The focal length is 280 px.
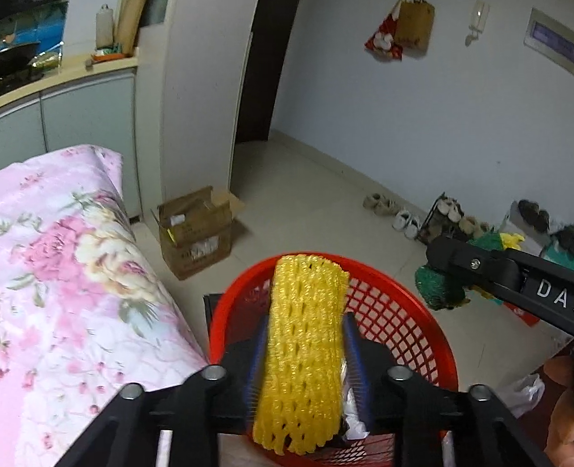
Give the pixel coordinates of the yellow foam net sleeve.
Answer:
(302, 356)

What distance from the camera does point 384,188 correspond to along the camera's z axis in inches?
72.15

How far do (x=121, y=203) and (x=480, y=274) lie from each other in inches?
13.99

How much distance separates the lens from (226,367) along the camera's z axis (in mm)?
81

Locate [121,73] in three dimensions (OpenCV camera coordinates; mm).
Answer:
(-608, -592, 750)

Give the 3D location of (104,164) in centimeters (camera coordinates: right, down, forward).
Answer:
(-29.6, -11.7, 36.6)

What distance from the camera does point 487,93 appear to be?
3.641 ft

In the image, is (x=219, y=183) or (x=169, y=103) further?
(x=219, y=183)

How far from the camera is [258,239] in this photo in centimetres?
128.3

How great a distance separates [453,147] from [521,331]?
1.19 m

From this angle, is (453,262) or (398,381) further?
(453,262)

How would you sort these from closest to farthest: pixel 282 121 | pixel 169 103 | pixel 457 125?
pixel 169 103
pixel 457 125
pixel 282 121

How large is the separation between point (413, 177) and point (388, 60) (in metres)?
0.80

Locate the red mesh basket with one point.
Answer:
[416, 338]

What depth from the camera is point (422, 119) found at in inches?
57.73

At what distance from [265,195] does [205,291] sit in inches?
30.32

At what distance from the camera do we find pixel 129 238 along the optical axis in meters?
0.23

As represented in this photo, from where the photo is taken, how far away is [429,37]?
1181 mm

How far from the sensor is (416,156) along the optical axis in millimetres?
1595
